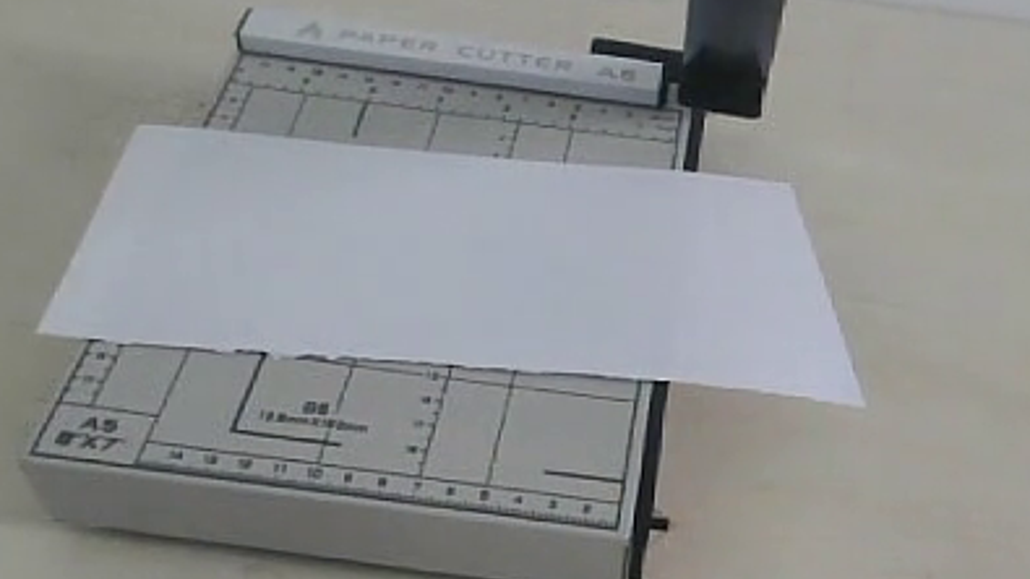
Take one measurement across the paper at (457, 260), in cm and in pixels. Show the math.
Actual size: about 25.0 cm
Opposite edges: (90, 230), (825, 291)
Size in pixels = sqrt((825 - 90)^2 + (291 - 230)^2) = 738 px
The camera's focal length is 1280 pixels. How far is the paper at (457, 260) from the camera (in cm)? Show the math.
Depth = focal length * actual size / size in pixels = 1280 * 25.0 / 738 = 43.4 cm
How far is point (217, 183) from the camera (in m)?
0.454
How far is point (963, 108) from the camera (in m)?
0.578
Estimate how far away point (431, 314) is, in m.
0.421
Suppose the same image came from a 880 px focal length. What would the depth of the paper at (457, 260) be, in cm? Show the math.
Depth = focal length * actual size / size in pixels = 880 * 25.0 / 738 = 29.8 cm
